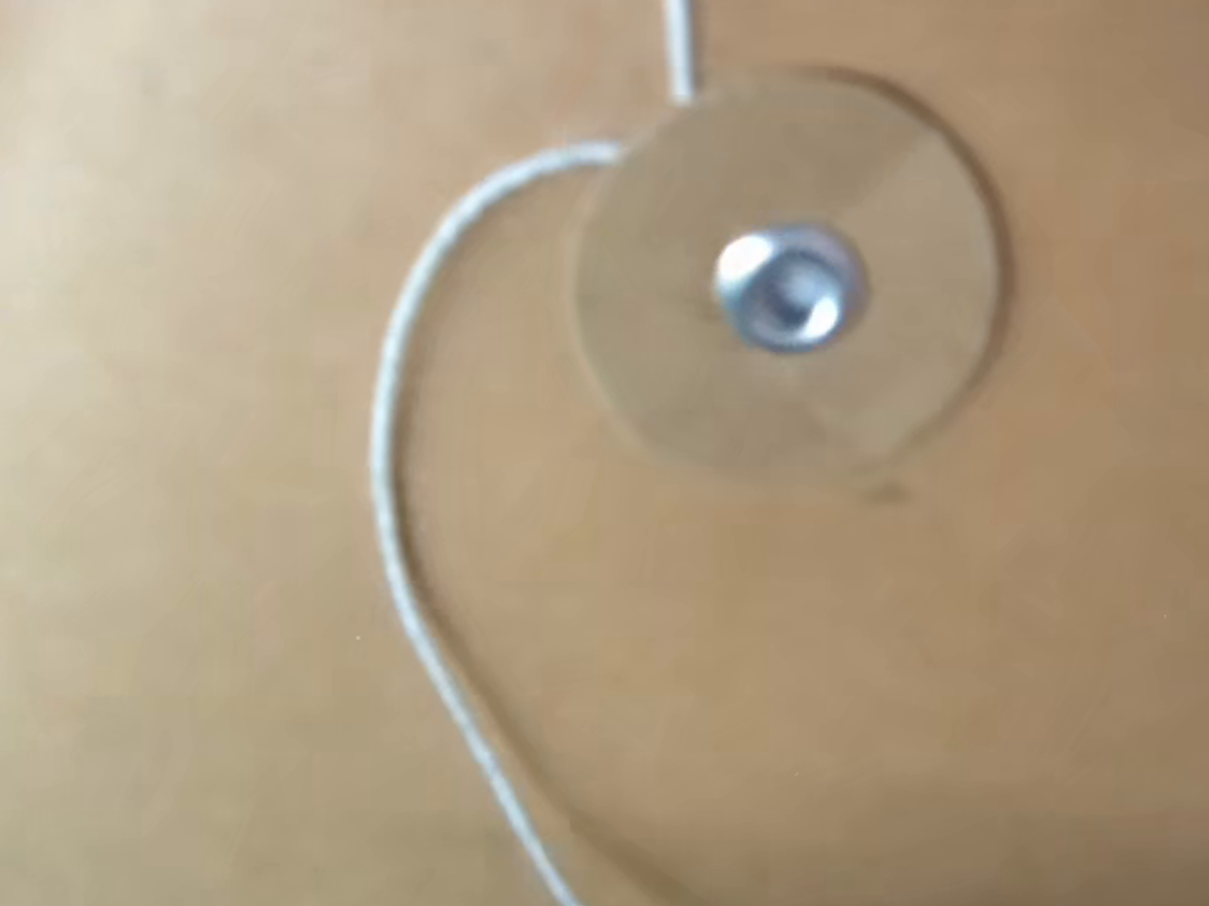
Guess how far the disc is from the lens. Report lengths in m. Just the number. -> 0.073
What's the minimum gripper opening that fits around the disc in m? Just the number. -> 0.026
